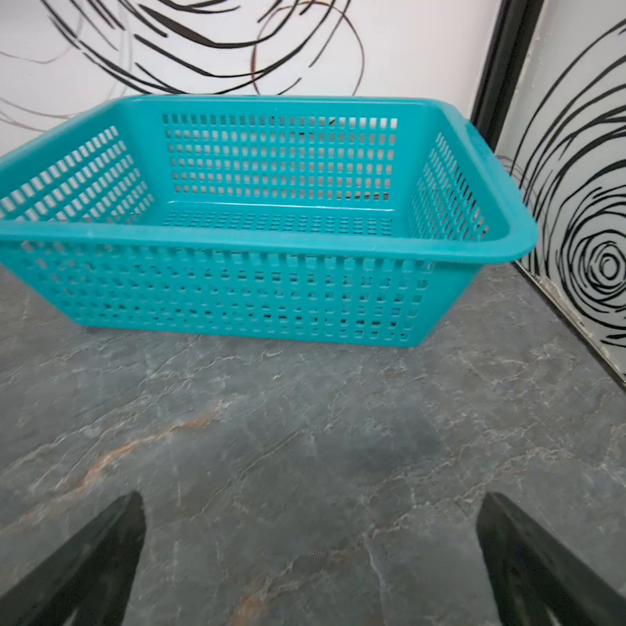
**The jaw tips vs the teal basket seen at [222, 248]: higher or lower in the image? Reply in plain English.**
The jaw tips are lower in the image.

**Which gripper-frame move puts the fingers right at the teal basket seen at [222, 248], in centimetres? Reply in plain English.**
Relative to the gripper's fingertips, the teal basket is positioned 4.8 centimeters left, 3.5 centimeters up and 11.1 centimeters forward.

